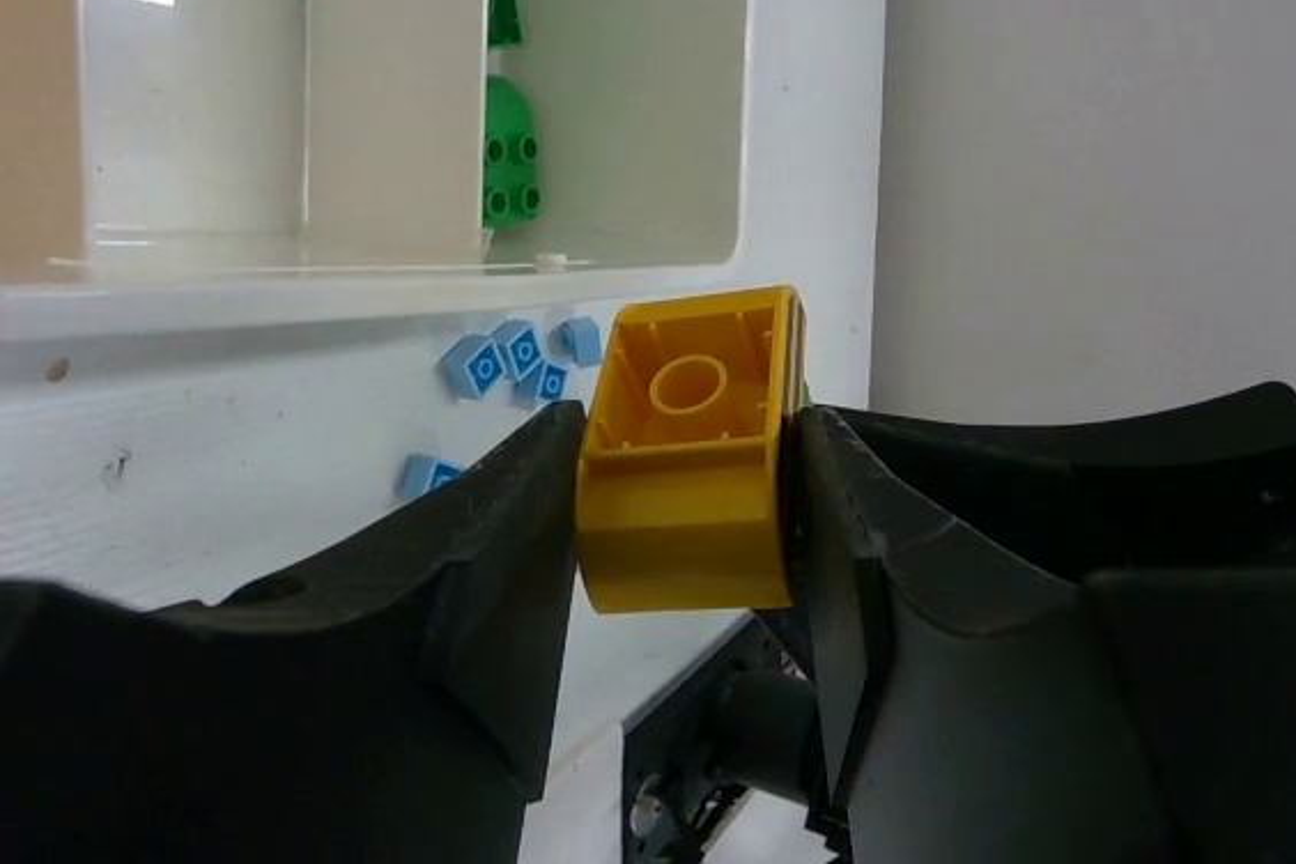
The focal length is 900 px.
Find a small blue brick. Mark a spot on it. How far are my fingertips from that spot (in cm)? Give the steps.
Where the fingertips would meet: at (704, 423), depth ≈ 14.9 cm
Small blue brick: at (472, 368), depth ≈ 29.8 cm
Forward = object depth − fingertip depth = 29.8 − 14.9 = 14.9 cm
Right of the fingertips ≈ -8.3 cm
Down from the fingertips ≈ -0.2 cm
Straight-line distance = √(forward² + right² + down²) = √(14.9² + (-8.3)² + (-0.2)²) = 17.1 cm
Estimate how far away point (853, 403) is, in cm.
68.2
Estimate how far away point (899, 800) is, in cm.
6.8
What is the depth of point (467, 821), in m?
0.08
